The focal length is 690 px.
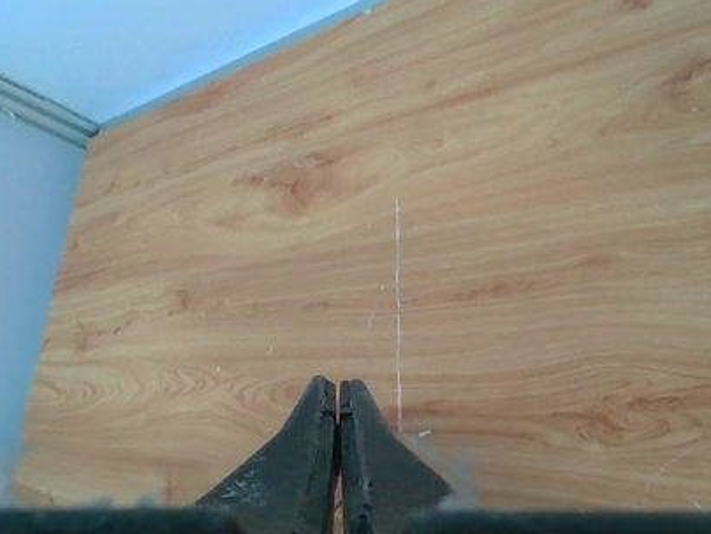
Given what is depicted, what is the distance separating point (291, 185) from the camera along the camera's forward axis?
0.587 meters

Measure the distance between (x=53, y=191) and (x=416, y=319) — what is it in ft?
2.098

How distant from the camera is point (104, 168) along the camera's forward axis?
2.769ft

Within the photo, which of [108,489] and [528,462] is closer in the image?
[528,462]

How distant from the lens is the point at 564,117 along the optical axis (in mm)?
429

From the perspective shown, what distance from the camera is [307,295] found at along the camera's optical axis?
53.2 centimetres

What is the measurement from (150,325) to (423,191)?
328 mm

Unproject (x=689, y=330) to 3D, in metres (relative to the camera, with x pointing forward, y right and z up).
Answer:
(0.340, 0.166, -0.032)

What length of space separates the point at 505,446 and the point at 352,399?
28.1 centimetres

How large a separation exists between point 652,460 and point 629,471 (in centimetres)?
1.2

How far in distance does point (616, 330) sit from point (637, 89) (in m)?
0.143

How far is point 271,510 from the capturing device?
7.7 centimetres

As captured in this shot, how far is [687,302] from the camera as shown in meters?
0.345

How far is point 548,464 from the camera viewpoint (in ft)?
1.196

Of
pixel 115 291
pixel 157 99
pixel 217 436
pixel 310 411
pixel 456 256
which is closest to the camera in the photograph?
pixel 310 411

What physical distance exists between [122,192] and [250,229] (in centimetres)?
26.5

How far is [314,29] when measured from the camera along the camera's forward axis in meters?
0.637

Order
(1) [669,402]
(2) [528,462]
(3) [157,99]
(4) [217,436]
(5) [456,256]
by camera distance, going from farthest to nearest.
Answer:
(3) [157,99] → (4) [217,436] → (5) [456,256] → (2) [528,462] → (1) [669,402]

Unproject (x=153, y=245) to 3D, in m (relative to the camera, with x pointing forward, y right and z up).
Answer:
(0.709, -0.209, 0.021)

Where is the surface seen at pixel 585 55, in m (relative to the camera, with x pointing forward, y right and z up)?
(0.432, 0.142, 0.130)

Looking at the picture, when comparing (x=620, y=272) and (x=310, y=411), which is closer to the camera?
(x=310, y=411)

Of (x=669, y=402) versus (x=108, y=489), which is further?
(x=108, y=489)

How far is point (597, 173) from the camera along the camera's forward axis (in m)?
0.401
